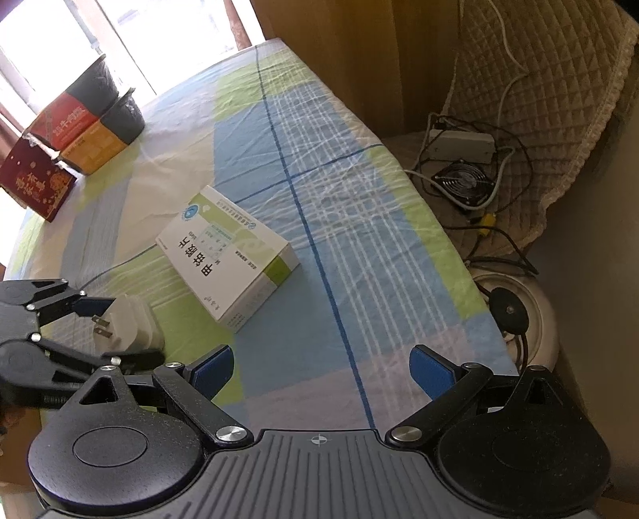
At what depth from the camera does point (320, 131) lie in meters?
0.279

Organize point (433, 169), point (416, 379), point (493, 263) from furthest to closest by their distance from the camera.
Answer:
point (433, 169) → point (493, 263) → point (416, 379)

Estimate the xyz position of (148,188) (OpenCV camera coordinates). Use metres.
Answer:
(-0.213, -0.111, 0.321)

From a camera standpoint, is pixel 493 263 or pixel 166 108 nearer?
pixel 493 263

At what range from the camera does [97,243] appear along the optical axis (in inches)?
12.16

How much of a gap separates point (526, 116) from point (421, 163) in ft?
0.887

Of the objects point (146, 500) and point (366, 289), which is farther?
point (366, 289)

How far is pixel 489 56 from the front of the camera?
413 mm

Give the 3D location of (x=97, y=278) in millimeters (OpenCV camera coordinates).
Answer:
(-255, 2, 278)

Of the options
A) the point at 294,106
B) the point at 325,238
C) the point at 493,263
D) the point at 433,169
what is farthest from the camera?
the point at 433,169

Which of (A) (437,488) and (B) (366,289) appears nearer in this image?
(A) (437,488)

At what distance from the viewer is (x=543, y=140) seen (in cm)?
39.4

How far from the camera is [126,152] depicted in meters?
0.394

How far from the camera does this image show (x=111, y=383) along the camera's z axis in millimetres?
69

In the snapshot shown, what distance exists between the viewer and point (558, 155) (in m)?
0.372

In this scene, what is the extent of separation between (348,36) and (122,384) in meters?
0.722

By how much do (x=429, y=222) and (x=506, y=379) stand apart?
0.146 metres

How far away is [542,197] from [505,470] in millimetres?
604

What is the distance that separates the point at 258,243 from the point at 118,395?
150 millimetres

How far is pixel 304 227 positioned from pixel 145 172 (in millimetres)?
272

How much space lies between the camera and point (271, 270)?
7.73 inches

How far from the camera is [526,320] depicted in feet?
0.829

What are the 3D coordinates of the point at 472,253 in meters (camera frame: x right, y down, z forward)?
(0.285, -0.044, 0.500)
